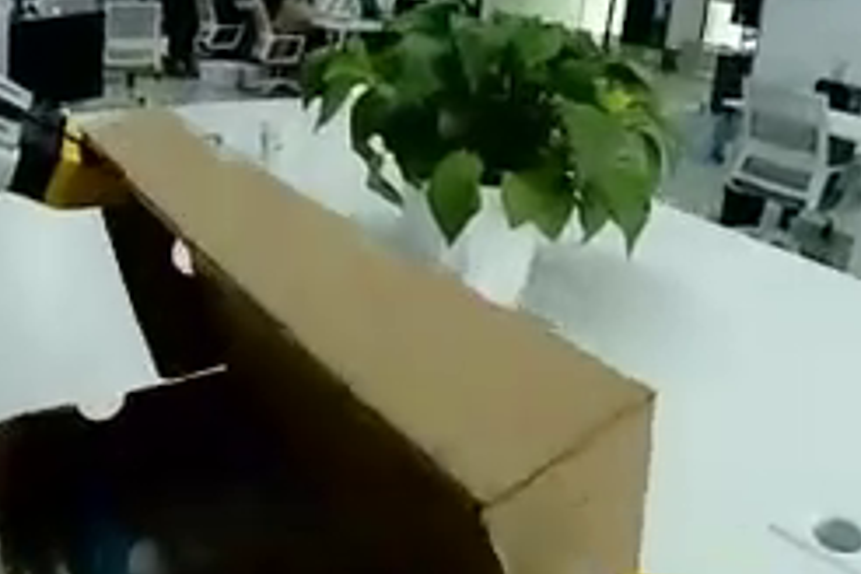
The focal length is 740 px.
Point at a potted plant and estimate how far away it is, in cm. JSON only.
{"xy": [505, 131], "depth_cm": 65.3}
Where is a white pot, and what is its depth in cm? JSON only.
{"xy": [491, 257], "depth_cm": 74.4}
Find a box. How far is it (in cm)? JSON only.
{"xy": [491, 491], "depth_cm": 10.0}
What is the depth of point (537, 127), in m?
0.654
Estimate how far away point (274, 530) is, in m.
0.345
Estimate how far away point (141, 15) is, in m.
4.618
